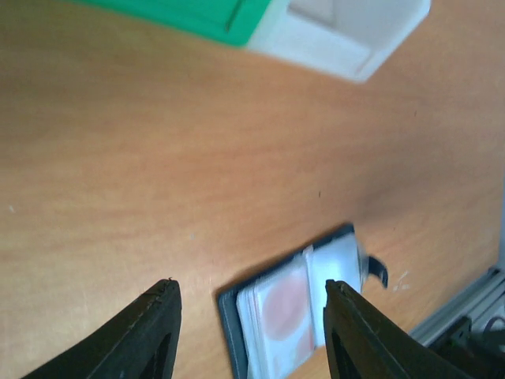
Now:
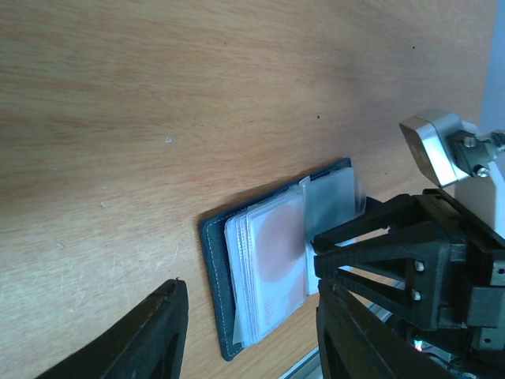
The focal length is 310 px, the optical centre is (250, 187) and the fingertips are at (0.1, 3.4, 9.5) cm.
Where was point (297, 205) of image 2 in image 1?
[301, 273]
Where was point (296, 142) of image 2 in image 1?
[299, 218]
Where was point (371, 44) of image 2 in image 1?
[369, 122]
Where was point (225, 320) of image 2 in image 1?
[239, 371]
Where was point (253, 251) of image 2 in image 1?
[261, 316]
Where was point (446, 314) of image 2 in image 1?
out of view
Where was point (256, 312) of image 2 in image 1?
[266, 365]
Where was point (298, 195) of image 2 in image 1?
[302, 264]
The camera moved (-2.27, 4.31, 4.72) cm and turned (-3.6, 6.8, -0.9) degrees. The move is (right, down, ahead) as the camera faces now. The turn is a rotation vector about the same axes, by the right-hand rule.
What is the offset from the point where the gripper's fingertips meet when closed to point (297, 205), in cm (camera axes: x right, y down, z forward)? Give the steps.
Same point in image 1: (301, 273)
Lens distortion: small
Without the rotation = (301, 273) rotated by (3.6, -6.8, 0.9) degrees = (262, 252)
Disparity in y = 252 - 205 = 47 px
Pixels from centre = 252 - 187 = 65 px
Depth = (focal length * move down - pixels from centre * move ahead) / disparity = (310 * 4.31 - 65 * 4.72) / 47 = (1336.1 - 306.8) / 47 = 1029.3 / 47 = 21.9 cm
Right of the camera = (x - centre x) * depth / focal length = (297 - 250) * 21.9 / 310 = 3.3 cm
Down from the camera = (y - centre y) * depth / focal length = (205 - 187) * 21.9 / 310 = 1.3 cm
From the fingertips = (right, down, depth) - fingertips = (3.3, 1.3, 21.9) - (0.1, 3.4, 9.5) = (3.2, -2.1, 12.4) cm
Is that point where the fingertips would close? no
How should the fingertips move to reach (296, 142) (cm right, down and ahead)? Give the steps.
Same point in image 1: (299, 218)
Lens distortion: small
Without the rotation = (299, 218) rotated by (3.6, -6.8, 0.9) degrees = (261, 199)
Disparity in y = 199 - 142 = 57 px
Pixels from centre = 199 - 187 = 12 px
Depth = (focal length * move down - pixels from centre * move ahead) / disparity = (310 * 4.31 - 12 * 4.72) / 57 = (1336.1 - 56.64) / 57 = 1279.46 / 57 = 22.4 cm
Right of the camera = (x - centre x) * depth / focal length = (296 - 250) * 22.4 / 310 = 3.3 cm
Down from the camera = (y - centre y) * depth / focal length = (142 - 187) * 22.4 / 310 = -3.3 cm
From the fingertips = (right, down, depth) - fingertips = (3.3, -3.3, 22.4) - (0.1, 3.4, 9.5) = (3.2, -6.7, 12.9) cm
Is that point where the fingertips would close? no
